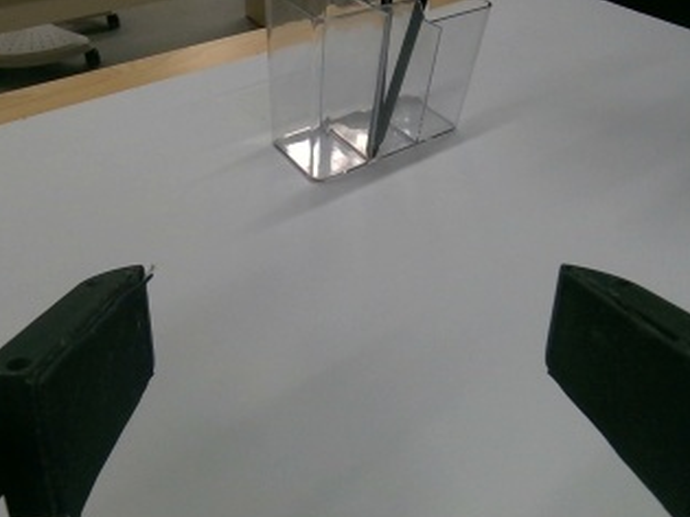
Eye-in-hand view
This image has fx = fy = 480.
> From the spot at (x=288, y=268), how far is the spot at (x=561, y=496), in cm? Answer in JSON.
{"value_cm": 15.4}
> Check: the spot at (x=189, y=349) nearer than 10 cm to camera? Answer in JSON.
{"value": false}
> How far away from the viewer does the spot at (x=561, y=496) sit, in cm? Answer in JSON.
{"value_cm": 18.3}
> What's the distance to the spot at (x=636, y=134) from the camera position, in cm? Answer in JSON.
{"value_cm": 36.3}
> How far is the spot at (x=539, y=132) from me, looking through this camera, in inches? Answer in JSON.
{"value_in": 14.1}
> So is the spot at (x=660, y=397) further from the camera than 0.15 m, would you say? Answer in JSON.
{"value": false}
